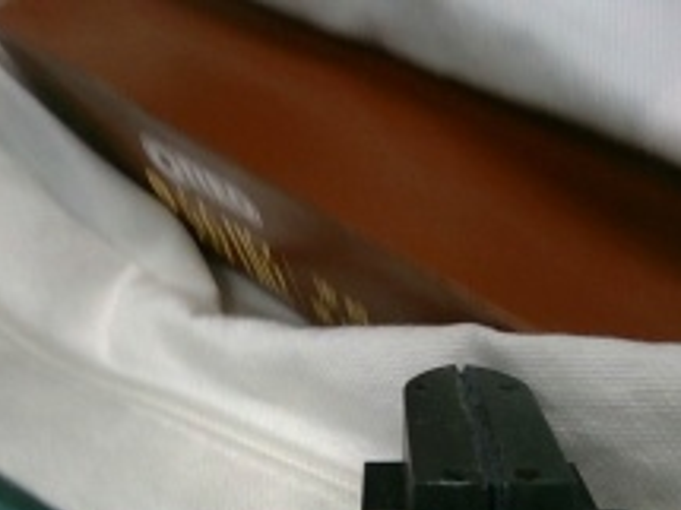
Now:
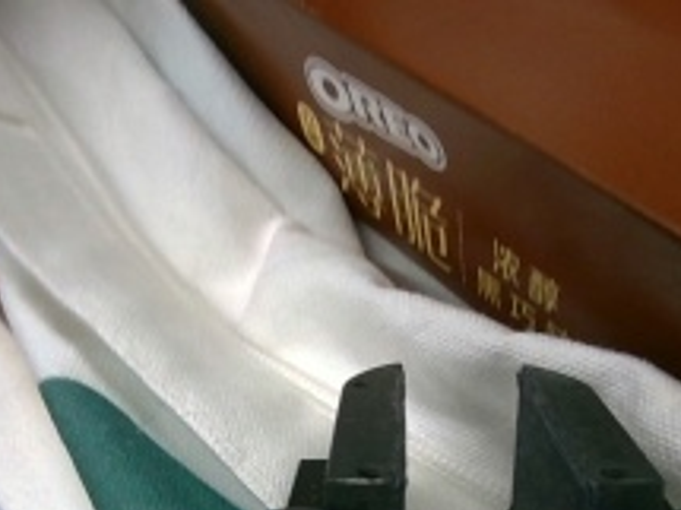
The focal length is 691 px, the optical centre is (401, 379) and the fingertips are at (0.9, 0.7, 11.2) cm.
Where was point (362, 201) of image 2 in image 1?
[215, 247]
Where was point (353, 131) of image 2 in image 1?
[191, 193]
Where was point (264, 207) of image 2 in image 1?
[114, 262]
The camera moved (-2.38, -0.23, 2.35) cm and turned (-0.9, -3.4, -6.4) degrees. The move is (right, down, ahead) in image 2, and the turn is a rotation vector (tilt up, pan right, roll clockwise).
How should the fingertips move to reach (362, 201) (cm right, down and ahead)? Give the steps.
Same point in image 1: (215, 247)
Lens distortion: small
Without the rotation = (215, 247) rotated by (0.9, 3.4, 6.4) degrees = (274, 220)
Shift in x = 274 - 362 = -88 px
Pixels from centre = 274 - 401 = -127 px
Depth = (focal length * move right - pixels from centre * move ahead) / shift = (691 * (-2.38) - (-127) * 2.35) / (-88) = (-1644.58 - (-298.45)) / (-88) = -1346.13 / (-88) = 15.3 cm
Right of the camera = (x - centre x) * depth / focal length = (362 - 401) * 15.3 / 691 = -0.9 cm
Down from the camera = (y - centre y) * depth / focal length = (201 - 379) * 15.3 / 691 = -3.9 cm
Offset = (right, down, depth) - fingertips = (-0.9, -3.9, 15.3) - (0.9, 0.7, 11.2) = (-1.8, -4.6, 4.1) cm
Would closing now pinch that exact spot? no
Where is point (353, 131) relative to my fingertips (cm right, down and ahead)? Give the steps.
Same point in image 1: (191, 193)
Lens distortion: small
Without the rotation = (191, 193) rotated by (0.9, 3.4, 6.4) degrees = (256, 164)
Shift in x = 256 - 353 = -97 px
Pixels from centre = 256 - 401 = -145 px
Depth = (focal length * move right - pixels from centre * move ahead) / shift = (691 * (-2.38) - (-145) * 2.35) / (-97) = (-1644.58 - (-340.75)) / (-97) = -1303.83 / (-97) = 13.4 cm
Right of the camera = (x - centre x) * depth / focal length = (353 - 401) * 13.4 / 691 = -0.9 cm
Down from the camera = (y - centre y) * depth / focal length = (131 - 379) * 13.4 / 691 = -4.8 cm
Offset = (right, down, depth) - fingertips = (-0.9, -4.8, 13.4) - (0.9, 0.7, 11.2) = (-1.8, -5.5, 2.2) cm
Would closing now pinch that exact spot? no
